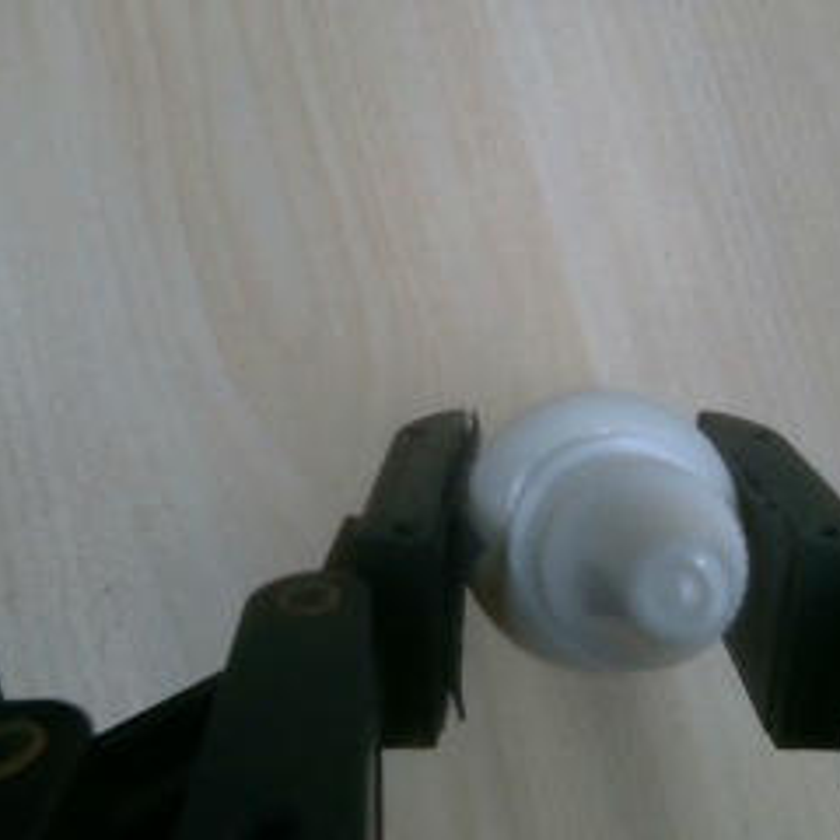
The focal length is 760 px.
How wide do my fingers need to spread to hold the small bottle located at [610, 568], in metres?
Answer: Something like 0.027 metres.
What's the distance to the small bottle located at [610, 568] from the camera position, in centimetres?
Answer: Depth: 7.2 centimetres.
